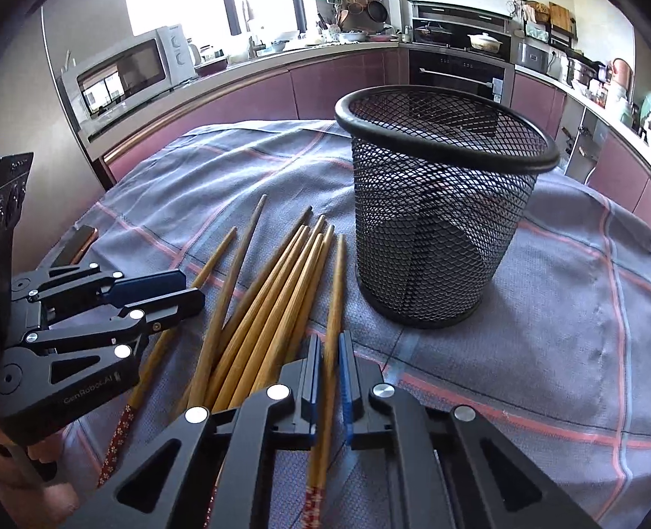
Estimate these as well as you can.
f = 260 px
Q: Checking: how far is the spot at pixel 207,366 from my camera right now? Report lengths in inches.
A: 4.6 in
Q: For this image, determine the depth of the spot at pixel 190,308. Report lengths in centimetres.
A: 14.0 cm
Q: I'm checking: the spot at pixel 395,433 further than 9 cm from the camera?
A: nope
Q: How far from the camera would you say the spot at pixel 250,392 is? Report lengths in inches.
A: 4.2 in
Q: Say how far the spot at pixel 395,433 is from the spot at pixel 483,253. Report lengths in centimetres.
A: 7.1 cm
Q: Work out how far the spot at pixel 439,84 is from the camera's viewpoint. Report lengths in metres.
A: 1.584 m
